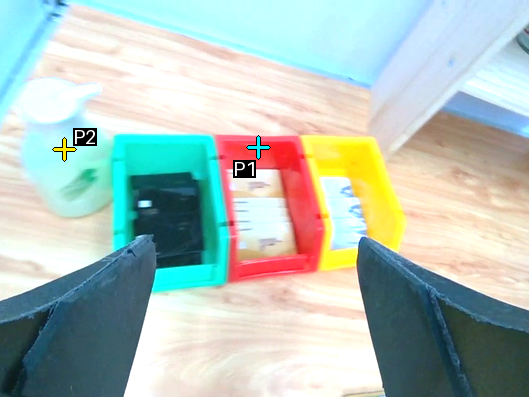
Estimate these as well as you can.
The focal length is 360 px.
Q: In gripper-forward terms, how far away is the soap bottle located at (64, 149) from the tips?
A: about 16.7 cm
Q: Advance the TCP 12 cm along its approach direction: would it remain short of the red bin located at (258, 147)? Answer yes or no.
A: yes
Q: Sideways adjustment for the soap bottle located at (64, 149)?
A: left: 18.3 cm
